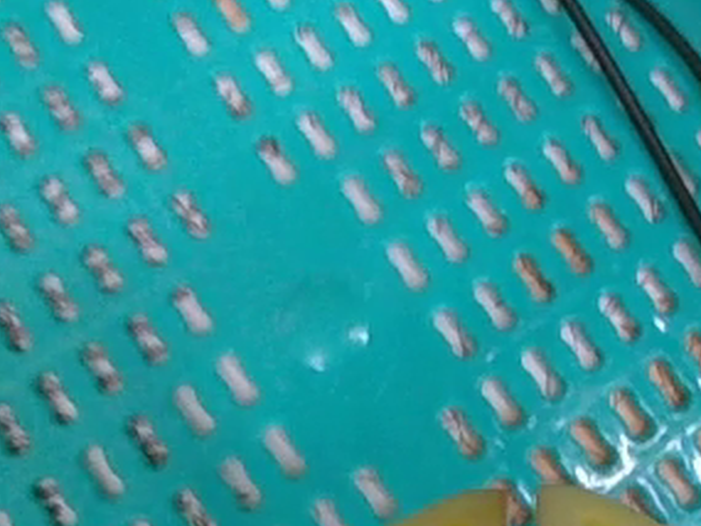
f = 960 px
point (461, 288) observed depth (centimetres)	17.7
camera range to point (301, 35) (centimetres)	18.8
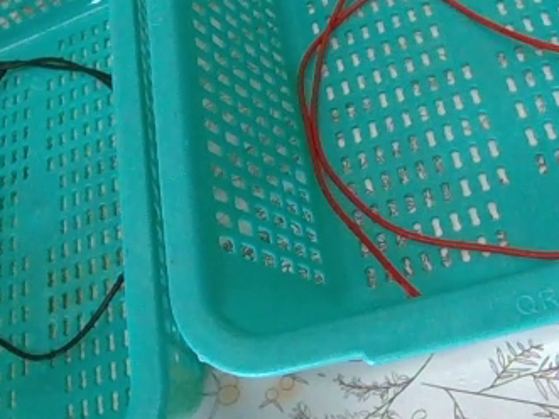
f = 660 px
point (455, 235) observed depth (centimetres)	30.6
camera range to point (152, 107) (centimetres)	27.2
